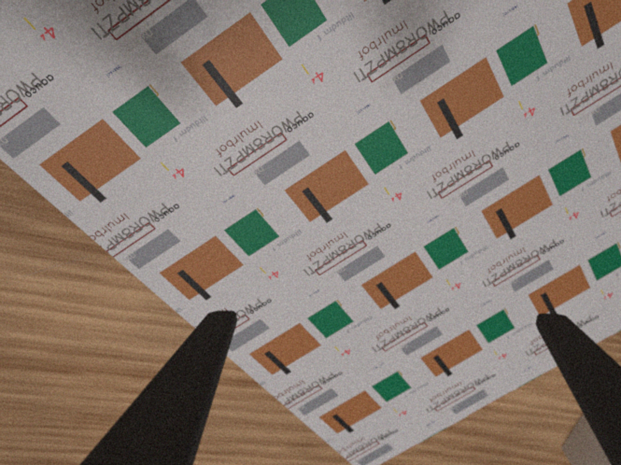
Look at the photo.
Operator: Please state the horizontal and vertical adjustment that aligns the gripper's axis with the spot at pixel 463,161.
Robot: Right 1.4 inches, then up 0.3 inches
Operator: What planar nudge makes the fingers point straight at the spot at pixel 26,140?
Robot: Left 4.4 inches, then up 0.9 inches
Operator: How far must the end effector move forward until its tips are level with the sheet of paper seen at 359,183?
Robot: 4.0 inches
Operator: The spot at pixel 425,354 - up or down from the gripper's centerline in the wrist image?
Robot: Down
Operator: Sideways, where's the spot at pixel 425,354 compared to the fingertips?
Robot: Right 1.2 inches
